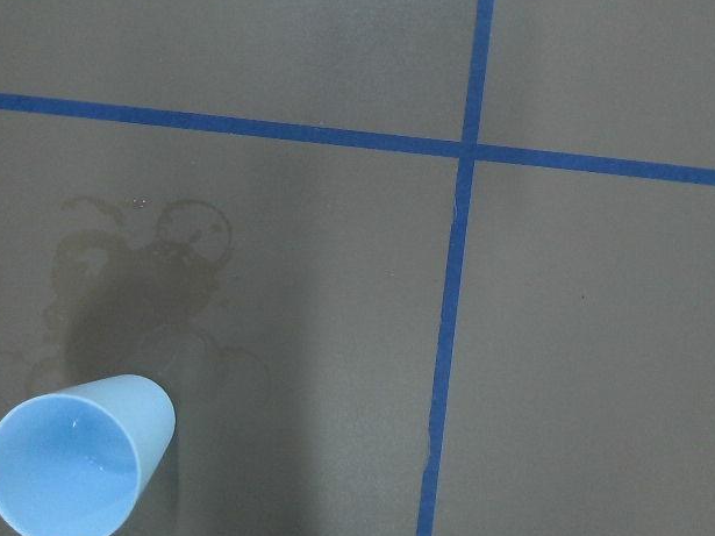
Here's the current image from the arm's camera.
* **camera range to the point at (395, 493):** 34.7 centimeters.
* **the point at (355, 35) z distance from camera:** 33.2 centimeters.
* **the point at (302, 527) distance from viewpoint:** 34.8 centimeters.
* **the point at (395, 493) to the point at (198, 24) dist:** 32.2 centimeters.
